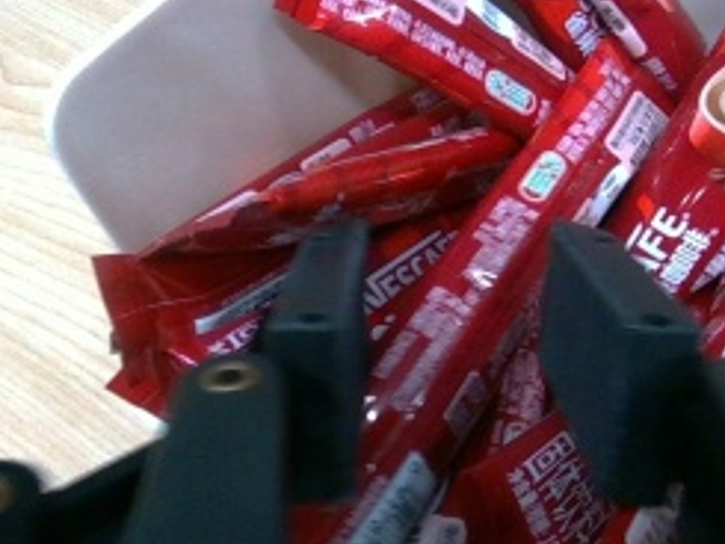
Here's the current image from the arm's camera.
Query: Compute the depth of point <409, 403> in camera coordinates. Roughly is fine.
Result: The depth is 9 cm.
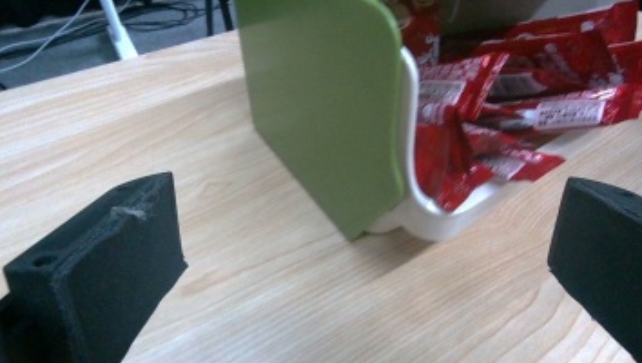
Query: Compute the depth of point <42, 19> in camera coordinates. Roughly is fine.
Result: The depth is 173 cm.
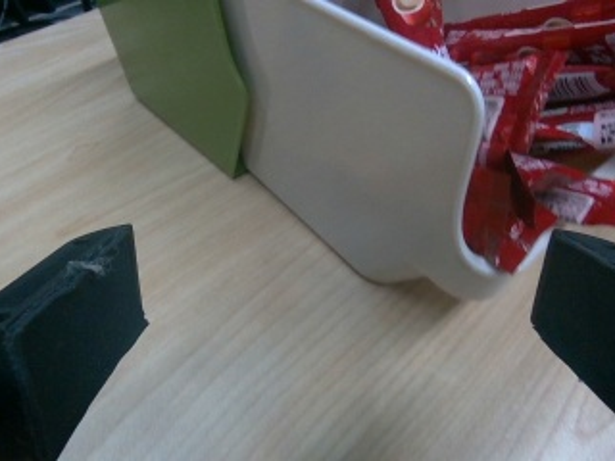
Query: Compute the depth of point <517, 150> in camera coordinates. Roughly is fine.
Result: The depth is 12 cm.
